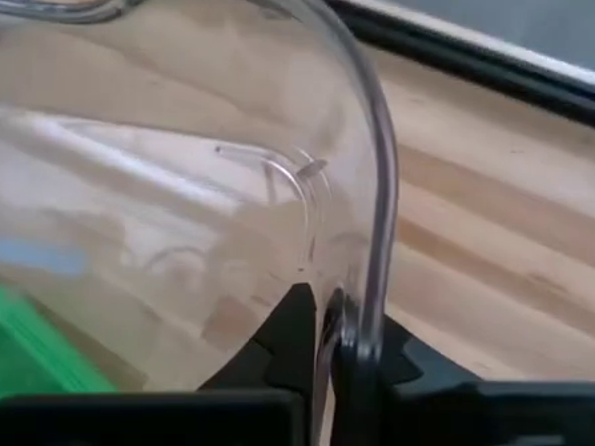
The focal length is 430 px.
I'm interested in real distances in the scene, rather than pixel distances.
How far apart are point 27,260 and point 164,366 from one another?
0.154m

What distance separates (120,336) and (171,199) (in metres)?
0.116

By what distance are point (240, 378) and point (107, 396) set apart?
28 millimetres

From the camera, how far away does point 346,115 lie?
0.353 meters

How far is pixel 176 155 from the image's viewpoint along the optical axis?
1.184ft

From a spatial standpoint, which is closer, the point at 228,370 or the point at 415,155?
the point at 228,370

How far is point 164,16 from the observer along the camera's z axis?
1.299 feet

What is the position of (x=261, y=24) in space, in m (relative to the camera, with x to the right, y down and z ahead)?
(-0.032, -0.176, 0.382)

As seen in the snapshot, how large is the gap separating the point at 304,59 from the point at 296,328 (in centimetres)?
33.2

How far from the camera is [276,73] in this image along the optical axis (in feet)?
1.211

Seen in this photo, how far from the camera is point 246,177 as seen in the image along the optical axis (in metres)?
0.349

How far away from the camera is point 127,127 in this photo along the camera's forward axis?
0.373 m

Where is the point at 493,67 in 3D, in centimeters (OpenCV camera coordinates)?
(15.2, -12.2, 34.4)

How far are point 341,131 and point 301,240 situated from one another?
94 mm

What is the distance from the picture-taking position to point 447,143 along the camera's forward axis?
0.337 metres

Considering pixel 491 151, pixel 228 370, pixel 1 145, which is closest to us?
pixel 228 370

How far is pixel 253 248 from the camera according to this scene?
13.15 inches

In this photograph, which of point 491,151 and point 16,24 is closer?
point 491,151

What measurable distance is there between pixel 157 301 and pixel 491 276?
0.816 ft

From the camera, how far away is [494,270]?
0.311 metres

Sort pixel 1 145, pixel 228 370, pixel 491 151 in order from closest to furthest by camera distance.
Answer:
pixel 228 370 < pixel 491 151 < pixel 1 145

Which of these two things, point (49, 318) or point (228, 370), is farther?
point (49, 318)

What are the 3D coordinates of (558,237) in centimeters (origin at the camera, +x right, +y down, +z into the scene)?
(18.4, 1.0, 31.2)
